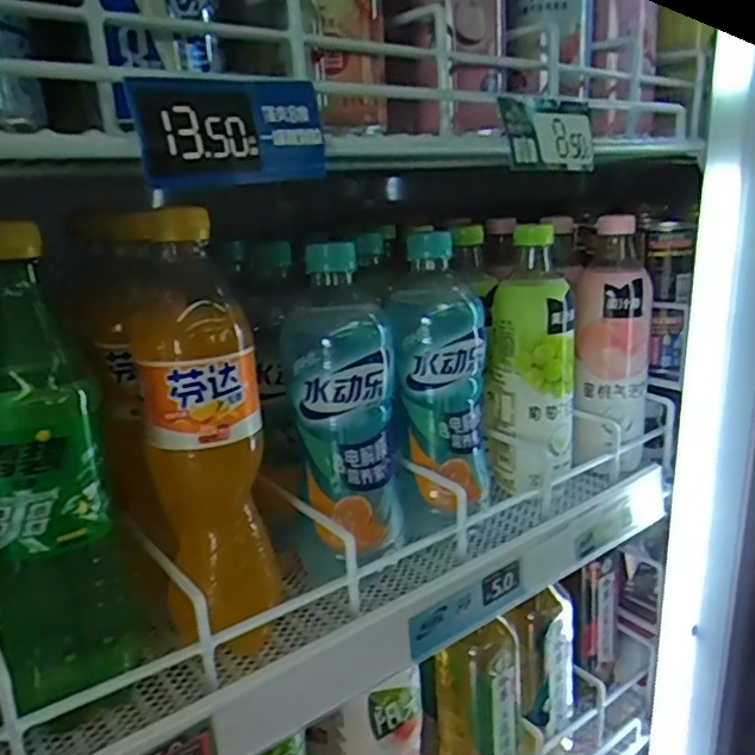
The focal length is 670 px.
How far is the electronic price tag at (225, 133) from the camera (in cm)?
26.3
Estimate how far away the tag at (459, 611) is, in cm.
41.9
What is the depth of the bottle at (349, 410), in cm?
42.7
